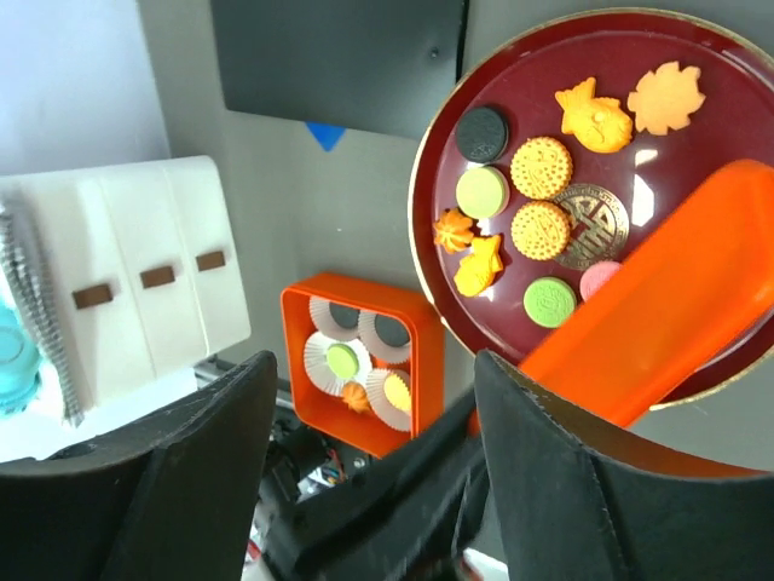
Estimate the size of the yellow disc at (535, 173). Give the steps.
True span: about 4.6 cm
Endpoints: (519, 190), (563, 146)
Span in the image = sqrt((563 - 519)^2 + (190 - 146)^2) = 62 px
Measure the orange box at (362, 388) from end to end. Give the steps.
True span: about 20.0 cm
Endpoints: (362, 280), (362, 449)
Span in the image = 449 - 280 = 169 px
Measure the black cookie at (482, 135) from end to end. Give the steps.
True span: about 4.4 cm
Endpoints: (482, 107), (482, 162)
Span in the image = 162 - 107 = 55 px
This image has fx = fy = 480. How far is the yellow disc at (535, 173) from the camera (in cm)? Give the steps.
Distance = focal length * true span / span in the image = 480 * 4.6 / 62 = 35.6 cm
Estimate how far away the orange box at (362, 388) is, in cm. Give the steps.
Distance = focal length * true span / span in the image = 480 * 20.0 / 169 = 56.8 cm
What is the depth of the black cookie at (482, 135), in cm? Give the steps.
Distance = focal length * true span / span in the image = 480 * 4.4 / 55 = 38.4 cm
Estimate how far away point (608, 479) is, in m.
0.063
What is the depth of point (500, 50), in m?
0.352
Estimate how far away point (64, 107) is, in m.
0.650
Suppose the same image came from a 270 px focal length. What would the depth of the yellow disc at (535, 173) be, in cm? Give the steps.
Distance = focal length * true span / span in the image = 270 * 4.6 / 62 = 20.0 cm
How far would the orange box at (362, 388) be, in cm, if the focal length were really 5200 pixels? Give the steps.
Distance = focal length * true span / span in the image = 5200 * 20.0 / 169 = 615.4 cm
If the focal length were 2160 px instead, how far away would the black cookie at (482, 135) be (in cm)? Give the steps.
Distance = focal length * true span / span in the image = 2160 * 4.4 / 55 = 172.8 cm
